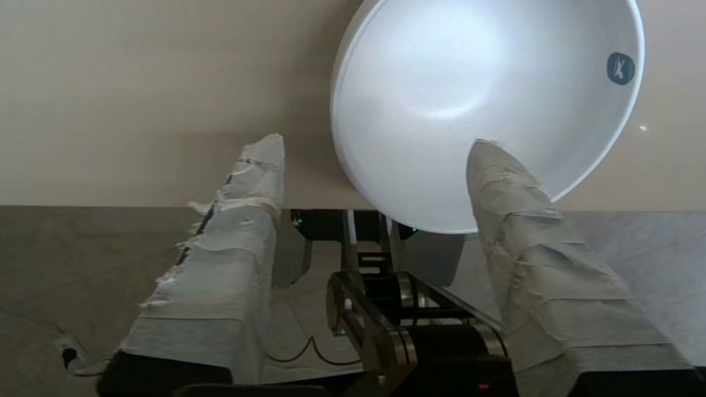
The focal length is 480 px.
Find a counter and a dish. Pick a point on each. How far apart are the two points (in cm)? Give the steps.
Counter: pixel (88, 59), depth ≈ 19.9 cm
Dish: pixel (490, 59), depth ≈ 21.5 cm
Gap in the image plane ≈ 17.4 cm
Depth gap = 21.5 - 19.9 = 1.6 cm
Distance = √(gap in the image plane² + depth gap²) = √(17.4² + 1.6²) = 17.5 cm
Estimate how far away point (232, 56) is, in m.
0.207
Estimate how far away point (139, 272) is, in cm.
139.2
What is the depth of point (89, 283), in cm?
139.1
